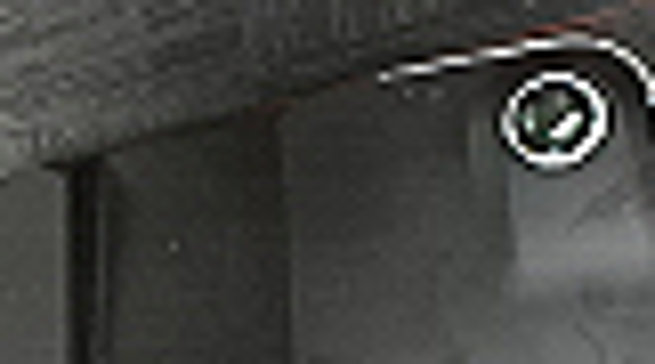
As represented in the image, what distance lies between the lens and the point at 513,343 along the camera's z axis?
0.429 meters

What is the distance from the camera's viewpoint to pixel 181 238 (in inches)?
21.62

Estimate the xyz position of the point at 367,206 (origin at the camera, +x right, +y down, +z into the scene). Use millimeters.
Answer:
(25, 16, 471)

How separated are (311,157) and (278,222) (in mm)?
64

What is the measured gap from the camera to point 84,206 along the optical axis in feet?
1.900

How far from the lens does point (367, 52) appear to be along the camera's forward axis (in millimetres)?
772

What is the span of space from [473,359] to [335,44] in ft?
1.443

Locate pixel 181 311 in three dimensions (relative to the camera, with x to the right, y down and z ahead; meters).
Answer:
(-0.112, 0.100, 0.531)

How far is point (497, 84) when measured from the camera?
0.458 metres

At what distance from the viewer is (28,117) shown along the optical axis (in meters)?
0.897

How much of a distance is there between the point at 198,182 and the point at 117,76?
14.28 inches

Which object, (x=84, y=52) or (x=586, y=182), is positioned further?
(x=84, y=52)

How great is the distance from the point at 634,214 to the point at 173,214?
32.4 cm

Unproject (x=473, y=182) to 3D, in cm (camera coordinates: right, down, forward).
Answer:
(8.8, 0.1, 45.2)

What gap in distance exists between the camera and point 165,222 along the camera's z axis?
1.834 feet

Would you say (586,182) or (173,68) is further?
(173,68)

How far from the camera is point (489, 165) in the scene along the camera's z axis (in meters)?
0.450

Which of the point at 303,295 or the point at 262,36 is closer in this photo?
the point at 303,295

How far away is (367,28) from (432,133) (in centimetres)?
33.7

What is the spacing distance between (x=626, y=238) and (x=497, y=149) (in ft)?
0.288

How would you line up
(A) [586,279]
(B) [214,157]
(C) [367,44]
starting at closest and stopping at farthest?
1. (A) [586,279]
2. (B) [214,157]
3. (C) [367,44]

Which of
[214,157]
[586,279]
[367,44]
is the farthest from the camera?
[367,44]

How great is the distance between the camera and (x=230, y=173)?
553 millimetres
